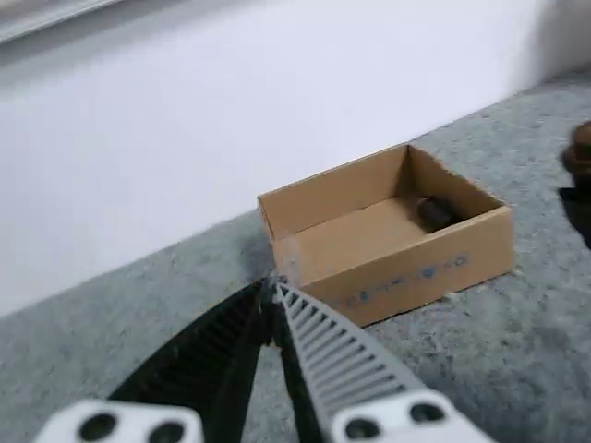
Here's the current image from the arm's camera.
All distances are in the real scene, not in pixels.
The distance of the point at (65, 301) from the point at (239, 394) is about 0.416 m.
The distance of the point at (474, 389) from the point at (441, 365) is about 0.022 m.
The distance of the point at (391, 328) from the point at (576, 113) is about 0.337 m.
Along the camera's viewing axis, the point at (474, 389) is 0.221 m out.
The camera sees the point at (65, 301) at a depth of 0.436 m.
